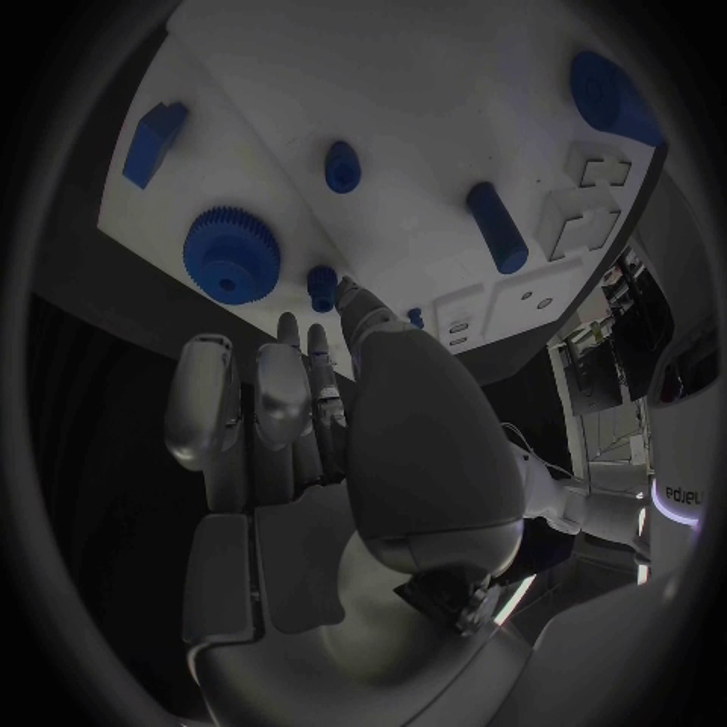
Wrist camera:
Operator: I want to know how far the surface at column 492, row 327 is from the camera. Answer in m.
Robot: 0.24 m
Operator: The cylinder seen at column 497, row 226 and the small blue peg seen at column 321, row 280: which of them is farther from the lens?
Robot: The small blue peg
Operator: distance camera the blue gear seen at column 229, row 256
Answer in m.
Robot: 0.09 m
